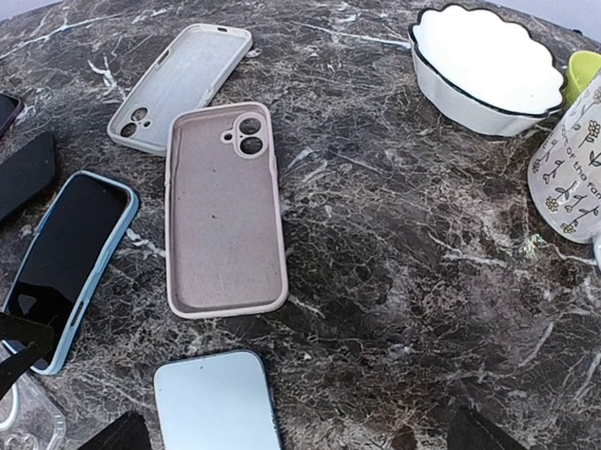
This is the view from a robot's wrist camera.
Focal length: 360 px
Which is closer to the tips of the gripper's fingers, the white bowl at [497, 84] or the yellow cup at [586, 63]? The white bowl
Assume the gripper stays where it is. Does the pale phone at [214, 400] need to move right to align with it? Yes
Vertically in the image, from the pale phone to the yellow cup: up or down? Up
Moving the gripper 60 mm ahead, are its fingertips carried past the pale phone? No
